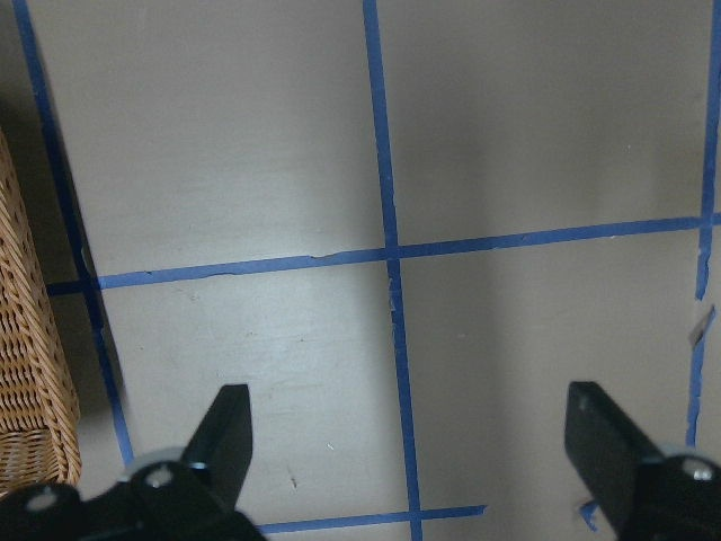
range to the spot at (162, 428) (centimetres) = 44.2
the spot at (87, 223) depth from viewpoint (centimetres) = 39.9
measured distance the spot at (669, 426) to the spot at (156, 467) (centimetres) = 45.6
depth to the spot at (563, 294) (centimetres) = 41.2
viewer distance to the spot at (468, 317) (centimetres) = 41.7
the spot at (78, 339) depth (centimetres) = 42.2
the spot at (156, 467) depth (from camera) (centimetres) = 9.9
